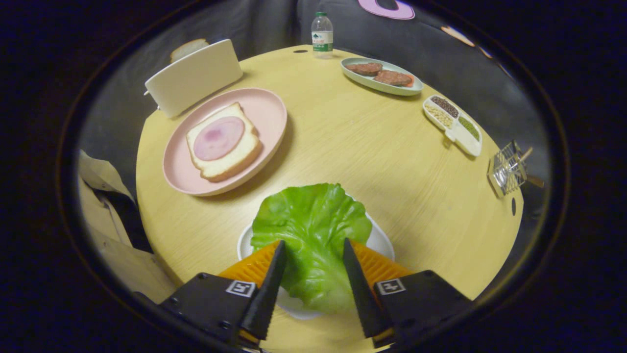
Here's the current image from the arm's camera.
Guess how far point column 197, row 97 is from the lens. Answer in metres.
0.234 m

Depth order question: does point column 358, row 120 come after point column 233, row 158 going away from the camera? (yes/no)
Yes

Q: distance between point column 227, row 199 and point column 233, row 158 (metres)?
0.058 m

